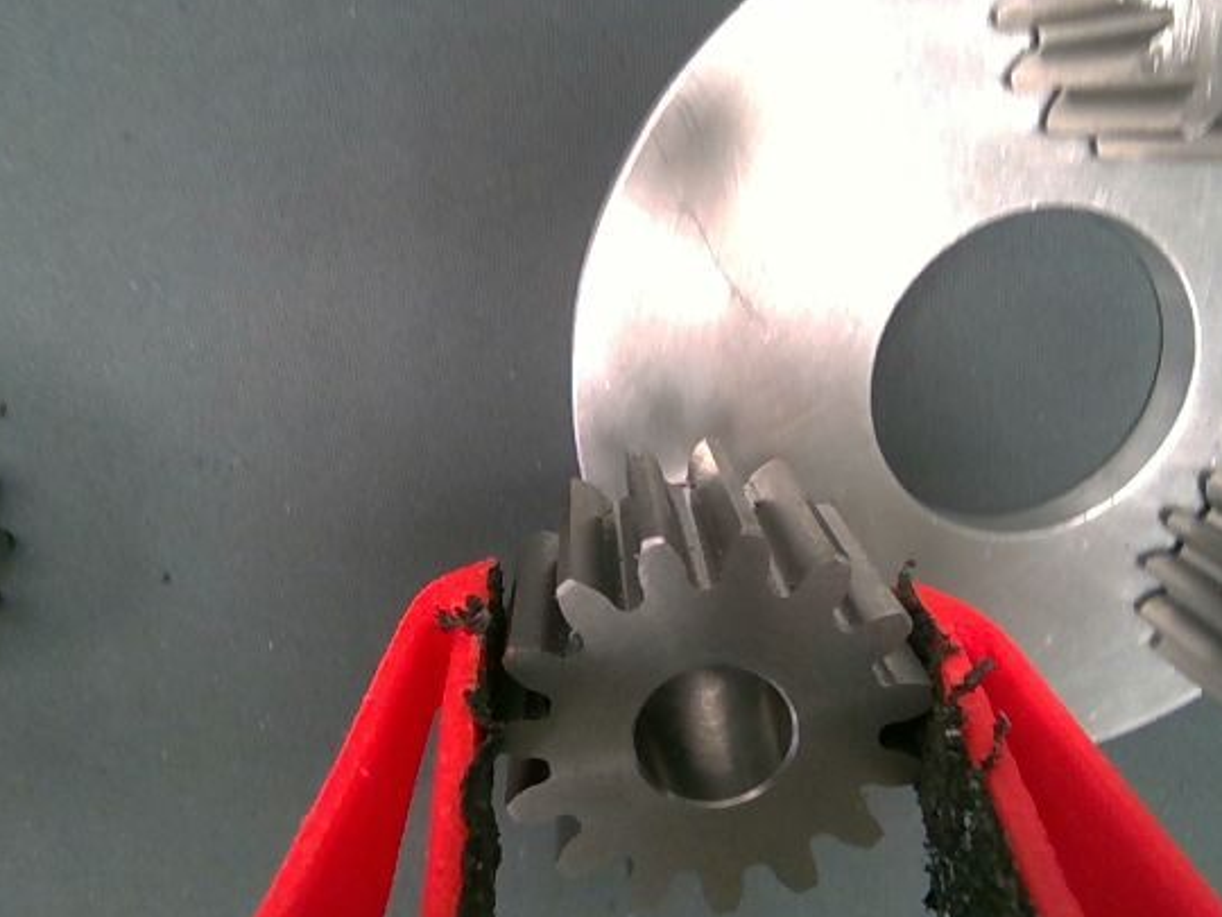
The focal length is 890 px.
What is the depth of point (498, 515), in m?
0.142
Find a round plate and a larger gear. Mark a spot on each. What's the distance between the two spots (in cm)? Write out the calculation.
Round plate: at (845, 132), depth ≈ 12.5 cm
Larger gear: at (709, 630), depth ≈ 8.0 cm
Difference across the image ≈ 6.3 cm
Depth difference = 12.5 - 8.0 = 4.5 cm
Straight-line distance = √(difference across the image² + depth difference²) = √(6.3² + 4.5²) = 7.7 cm
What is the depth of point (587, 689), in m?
0.081
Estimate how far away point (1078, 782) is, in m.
0.067
